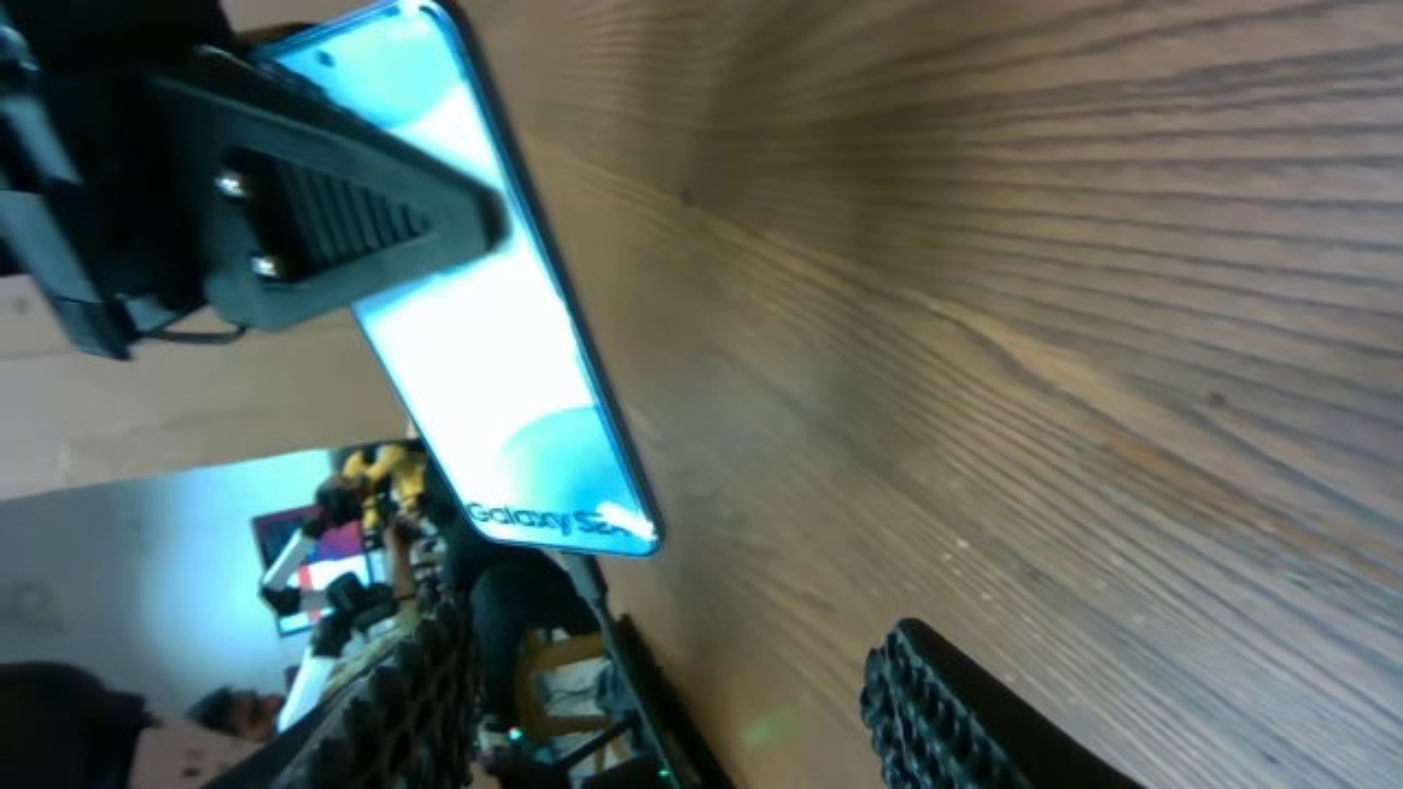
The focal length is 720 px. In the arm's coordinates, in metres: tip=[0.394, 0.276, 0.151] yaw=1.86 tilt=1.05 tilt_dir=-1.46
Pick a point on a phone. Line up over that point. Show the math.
Phone: at (478, 336)
Where the gripper would land: (1268, 446)
Offset right in the picture ≈ -0.118 m
Offset up in the picture ≈ 0.023 m
Picture right, in the arm's axes = (cos(yaw), sin(yaw)) = (cos(1.86), sin(1.86)) = (-0.285, 0.958)
Picture up, in the arm's axes = (-sin(yaw), cos(yaw)) = (-0.958, -0.285)
Move = offset right × picture right + offset up × picture up = -0.118 × (-0.285, 0.958) + 0.023 × (-0.958, -0.285) = (0.012, -0.120) m
Target = tip + move = (0.394, 0.276) + (0.012, -0.120) = (0.406, 0.156) m
Length of the move = √(0.012² + (-0.120)²) = 0.121 m
Lined up already (within 0.02 m)? 0.121 ≥ 0.02, so no
